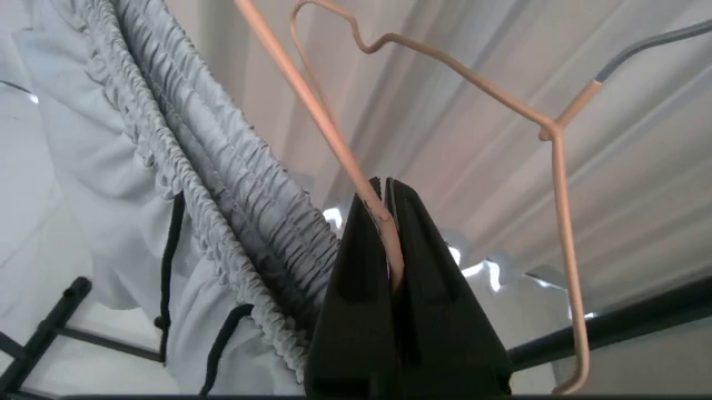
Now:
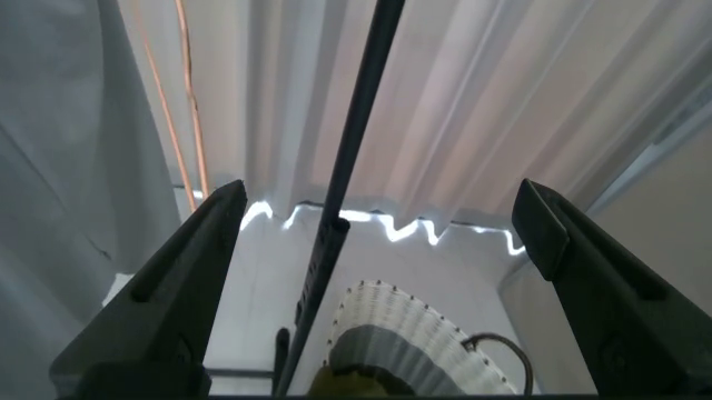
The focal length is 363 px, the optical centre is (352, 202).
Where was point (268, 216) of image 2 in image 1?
[337, 225]
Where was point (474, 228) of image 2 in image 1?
[538, 281]
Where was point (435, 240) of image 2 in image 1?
[497, 286]
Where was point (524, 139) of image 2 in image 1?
[634, 217]
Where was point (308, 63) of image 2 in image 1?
[433, 99]
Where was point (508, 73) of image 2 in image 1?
[649, 153]
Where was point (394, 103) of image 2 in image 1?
[506, 152]
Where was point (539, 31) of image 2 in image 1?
[708, 119]
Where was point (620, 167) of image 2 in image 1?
out of view
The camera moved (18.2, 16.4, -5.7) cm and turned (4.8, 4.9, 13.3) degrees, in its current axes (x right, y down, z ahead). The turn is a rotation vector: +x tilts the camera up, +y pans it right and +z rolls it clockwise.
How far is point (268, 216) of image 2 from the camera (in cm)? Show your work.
Match in image 1: (337, 225)
Lens distortion: small
Corrected for the turn = (337, 225) rotated by (-4.8, -4.9, -13.3) degrees = (315, 262)
Disparity in x = 315 - 268 = 47 px
Pixels from centre = 315 - 352 = -37 px
Depth = (focal length · move right - pixels from centre · move ahead) / disparity = (363 · 18.2 - (-37) · (-5.7)) / 47 = (6606.6 - 210.9) / 47 = 6395.7 / 47 = 136.1 cm
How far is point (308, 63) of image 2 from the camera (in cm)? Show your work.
Match in image 1: (433, 99)
Lens distortion: small
Corrected for the turn = (433, 99) rotated by (-4.8, -4.9, -13.3) degrees = (378, 120)
Disparity in x = 378 - 308 = 70 px
Pixels from centre = 378 - 352 = 26 px
Depth = (focal length · move right - pixels from centre · move ahead) / disparity = (363 · 18.2 - 26 · (-5.7)) / 70 = (6606.6 - (-148.2)) / 70 = 6754.8 / 70 = 96.5 cm
